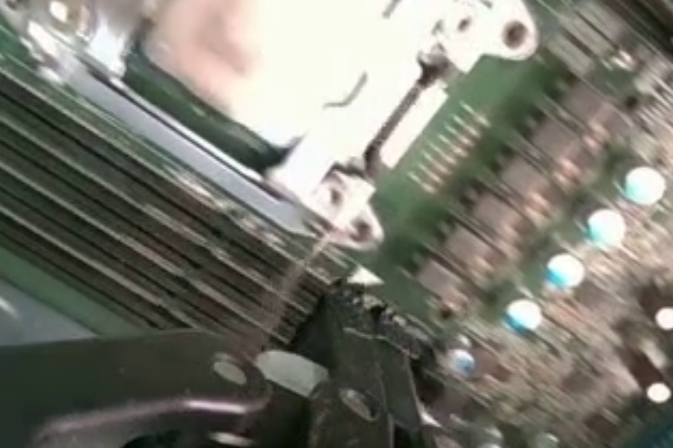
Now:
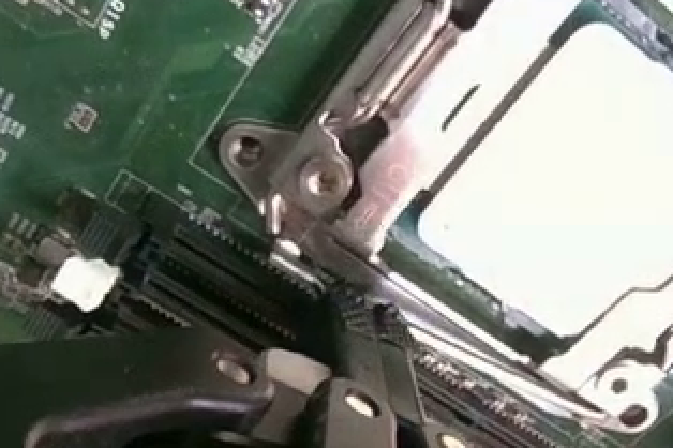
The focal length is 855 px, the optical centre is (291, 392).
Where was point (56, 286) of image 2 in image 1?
out of view
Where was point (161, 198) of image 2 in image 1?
out of view
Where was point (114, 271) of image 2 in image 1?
out of view
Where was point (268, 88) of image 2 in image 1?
out of view
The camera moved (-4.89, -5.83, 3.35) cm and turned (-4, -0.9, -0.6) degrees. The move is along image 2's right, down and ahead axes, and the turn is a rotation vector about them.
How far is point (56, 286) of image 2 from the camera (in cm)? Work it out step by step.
Same point in image 1: out of view, so can't triangulate
Depth by eye: about 13.8 cm
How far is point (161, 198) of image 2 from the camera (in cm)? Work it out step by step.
Same point in image 1: out of view, so can't triangulate
Depth by eye: about 14.8 cm
